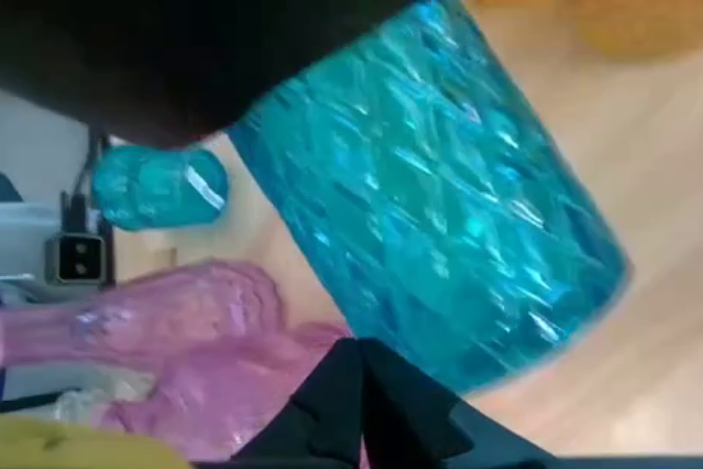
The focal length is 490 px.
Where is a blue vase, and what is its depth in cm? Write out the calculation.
Position in the image: (160, 188)
Opposite edges: (93, 188), (226, 188)
Span in the image = 226 − 93 = 133 px
Real span ≈ 9.5 cm
Distance = focal length × real span ÷ span in the image = 490 × 9.5 ÷ 133 = 35.0 cm
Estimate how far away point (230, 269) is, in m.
0.261
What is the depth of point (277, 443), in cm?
6.1
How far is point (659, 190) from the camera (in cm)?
17.6
